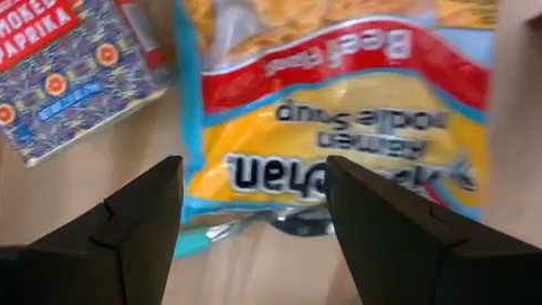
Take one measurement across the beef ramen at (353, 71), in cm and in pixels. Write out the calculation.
Real size ≈ 11.1 cm
Edge pixels: (180, 71), (490, 72)
Size in pixels = √((490 − 180)² + (72 − 71)²) = 310 px
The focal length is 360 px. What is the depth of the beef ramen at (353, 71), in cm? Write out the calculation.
Depth = focal length × real size / size in pixels = 360 × 11.1 / 310 = 12.9 cm
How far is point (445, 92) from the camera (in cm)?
11.9
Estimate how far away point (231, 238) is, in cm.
19.1
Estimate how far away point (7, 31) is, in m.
0.124
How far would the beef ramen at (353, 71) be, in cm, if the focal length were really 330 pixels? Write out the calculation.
Depth = focal length × real size / size in pixels = 330 × 11.1 / 310 = 11.8 cm
